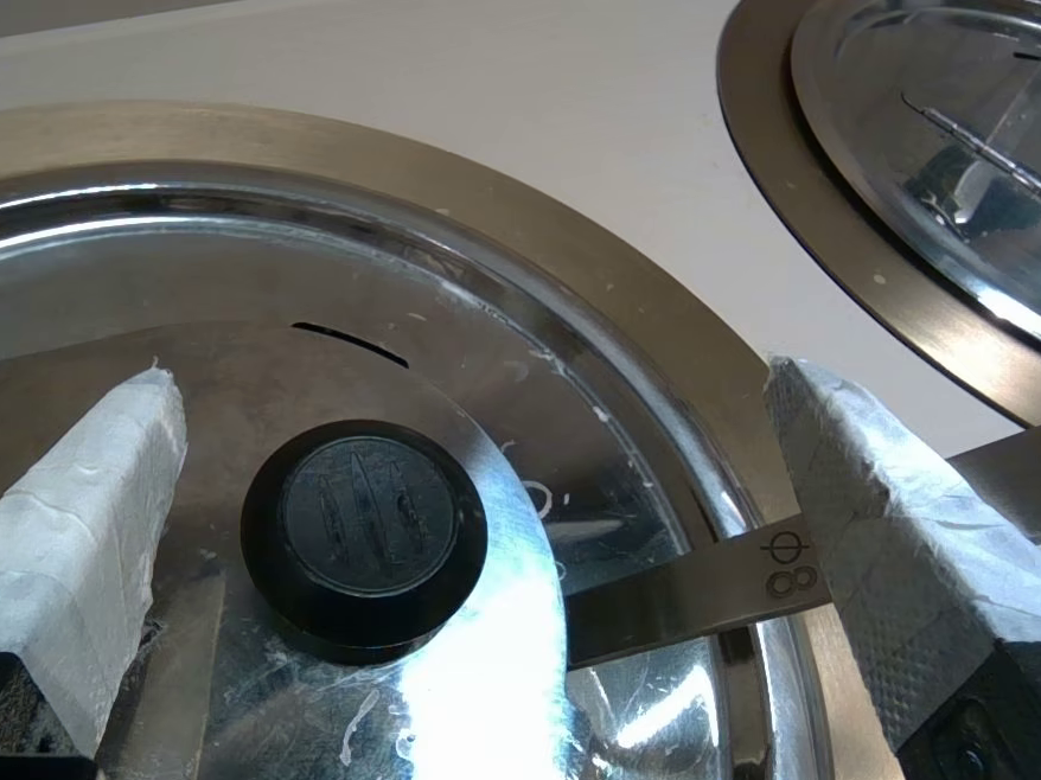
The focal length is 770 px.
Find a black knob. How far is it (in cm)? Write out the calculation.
Pixel: (366, 530)
Edge pixels: (305, 431), (425, 643)
Apparent span = √((425 − 305)² + (643 − 431)²) = 244 px
Real span ≈ 4.4 cm
Distance from the camera = focal length × real span / apparent span = 770 × 4.4 / 244 = 13.9 cm
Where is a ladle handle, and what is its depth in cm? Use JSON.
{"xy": [695, 592], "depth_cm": 14.0}
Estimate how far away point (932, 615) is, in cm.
8.5
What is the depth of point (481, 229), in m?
0.209
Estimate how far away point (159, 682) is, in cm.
14.1
